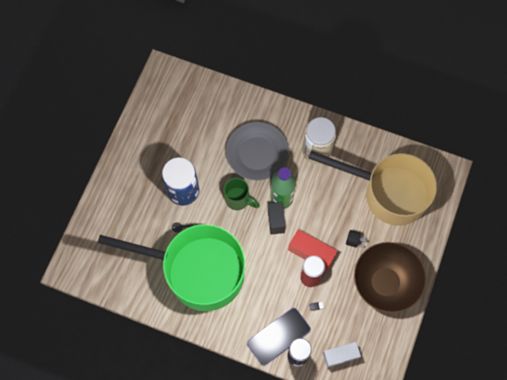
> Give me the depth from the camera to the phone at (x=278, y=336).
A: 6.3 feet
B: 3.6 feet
A
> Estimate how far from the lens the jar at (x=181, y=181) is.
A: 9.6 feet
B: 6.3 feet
B
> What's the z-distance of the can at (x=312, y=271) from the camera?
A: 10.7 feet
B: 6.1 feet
B
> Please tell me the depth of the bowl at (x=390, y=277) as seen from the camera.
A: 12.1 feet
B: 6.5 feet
B
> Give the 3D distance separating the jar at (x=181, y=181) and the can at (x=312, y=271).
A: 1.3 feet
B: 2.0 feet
A
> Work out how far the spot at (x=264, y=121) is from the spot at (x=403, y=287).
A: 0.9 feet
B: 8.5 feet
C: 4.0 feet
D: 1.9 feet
D
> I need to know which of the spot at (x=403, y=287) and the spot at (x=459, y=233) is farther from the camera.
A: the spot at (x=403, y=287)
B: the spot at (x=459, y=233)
B
